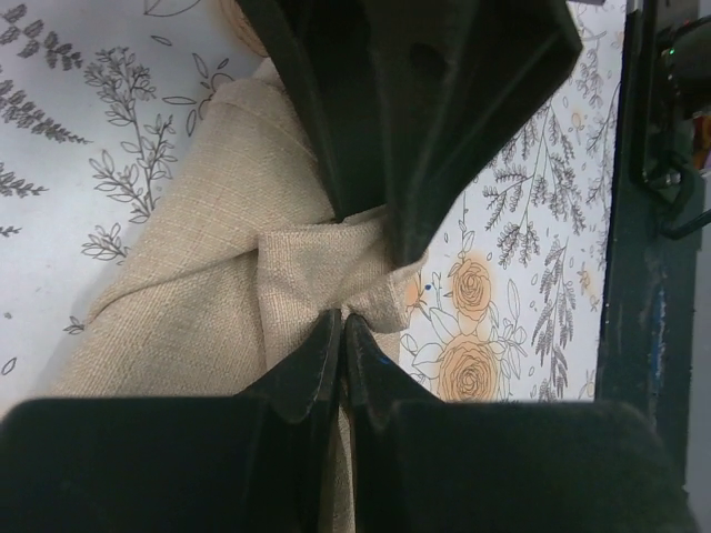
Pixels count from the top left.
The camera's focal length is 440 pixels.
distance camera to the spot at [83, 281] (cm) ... 12.0
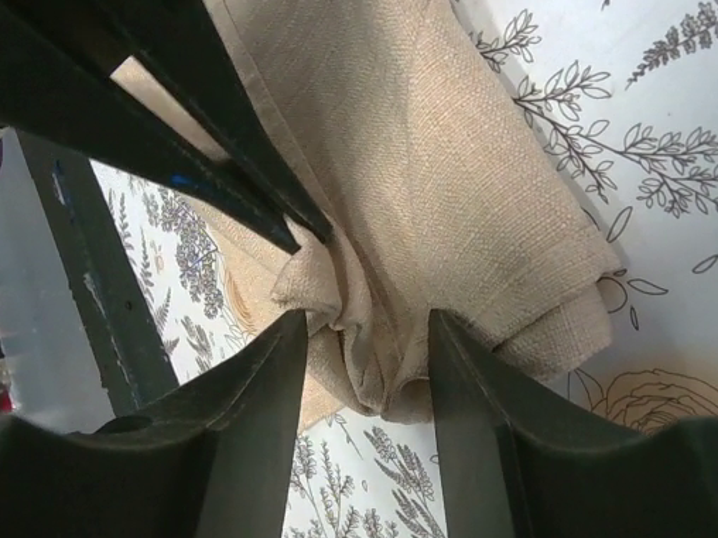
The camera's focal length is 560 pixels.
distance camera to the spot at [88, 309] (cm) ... 41.9
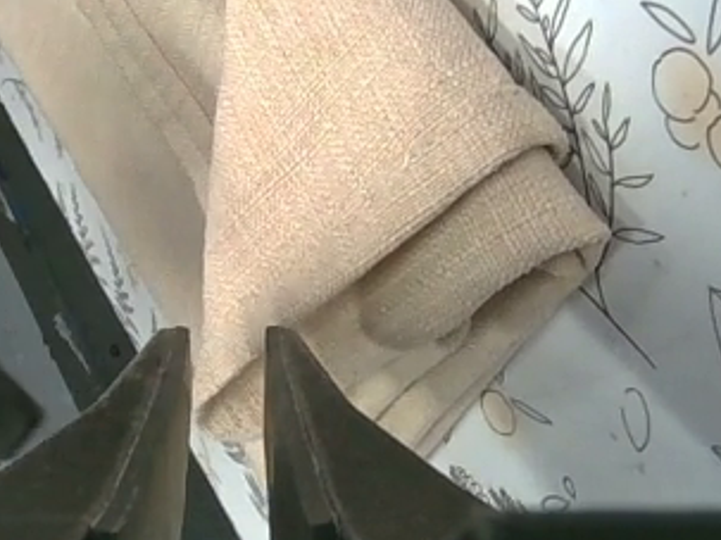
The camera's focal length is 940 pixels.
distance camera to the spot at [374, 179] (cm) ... 14.5
